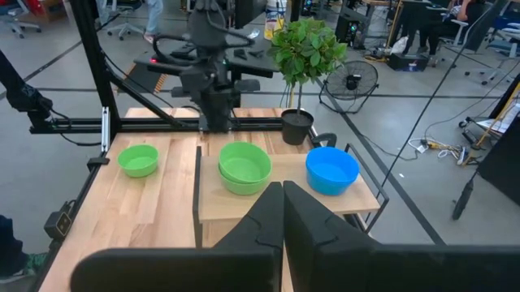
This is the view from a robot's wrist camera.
A gripper closing on the blue bowl located at (333,167) needs an opening of about 4.5 inches.
Straight-line distance, the top green bowl located at (244,161) to the blue bowl located at (333,167): 8.3 inches.
